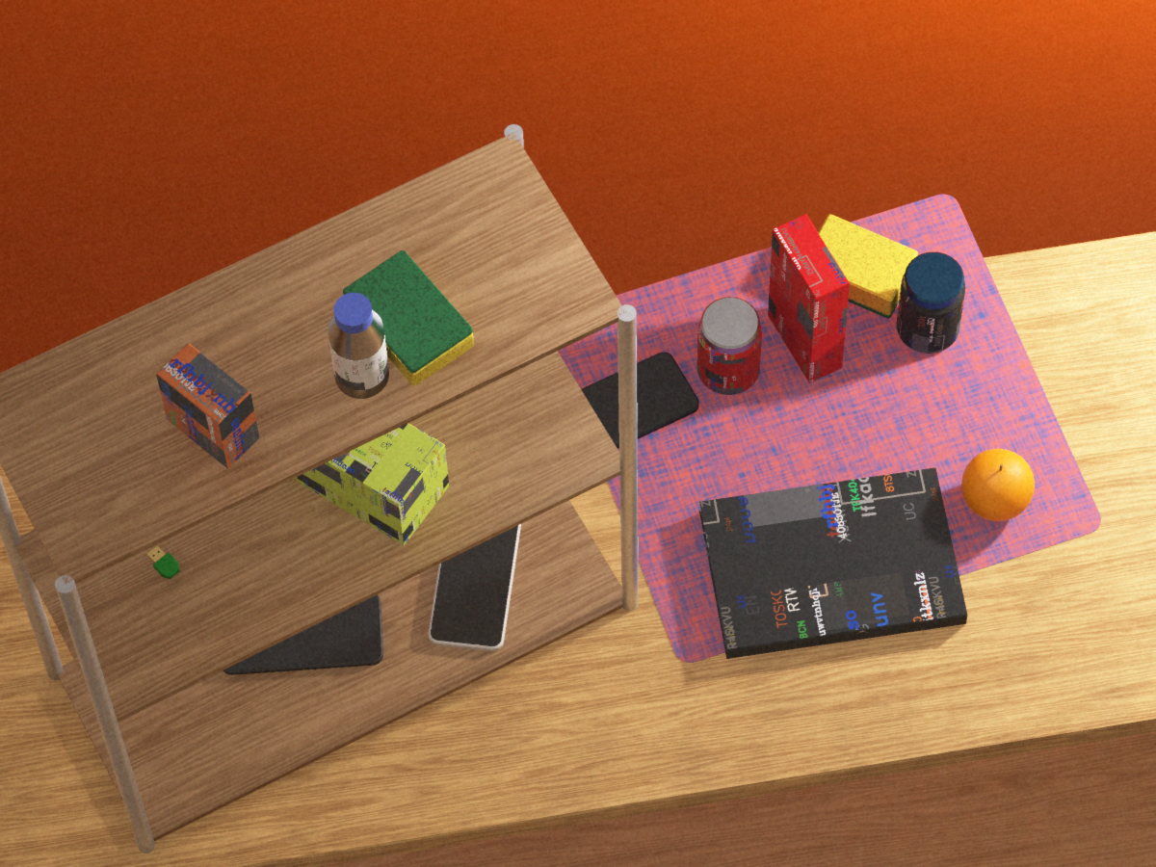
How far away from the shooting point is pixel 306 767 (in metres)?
3.67

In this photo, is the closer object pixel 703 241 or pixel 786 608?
pixel 786 608

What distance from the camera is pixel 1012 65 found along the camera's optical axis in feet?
13.82

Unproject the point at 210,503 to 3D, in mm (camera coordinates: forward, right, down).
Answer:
(3163, -294, 56)

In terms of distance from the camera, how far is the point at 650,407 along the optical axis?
3827 mm

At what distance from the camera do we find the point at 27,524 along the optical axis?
3.79 m

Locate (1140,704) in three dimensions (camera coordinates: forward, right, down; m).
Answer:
(3.686, 0.524, 0.253)

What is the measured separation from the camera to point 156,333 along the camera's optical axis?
323.5cm

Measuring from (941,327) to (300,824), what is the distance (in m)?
0.78

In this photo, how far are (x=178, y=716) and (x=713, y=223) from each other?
1.02m

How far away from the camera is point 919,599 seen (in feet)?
12.19

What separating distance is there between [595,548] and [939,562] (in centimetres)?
32.6

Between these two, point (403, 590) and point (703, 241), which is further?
point (703, 241)

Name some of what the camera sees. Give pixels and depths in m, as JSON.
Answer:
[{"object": "box", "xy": [208, 406], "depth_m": 3.113}]

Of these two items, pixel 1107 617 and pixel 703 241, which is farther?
pixel 703 241

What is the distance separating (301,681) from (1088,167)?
4.022 feet

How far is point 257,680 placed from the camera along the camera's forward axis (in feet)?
12.15

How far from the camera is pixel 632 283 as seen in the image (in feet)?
14.75
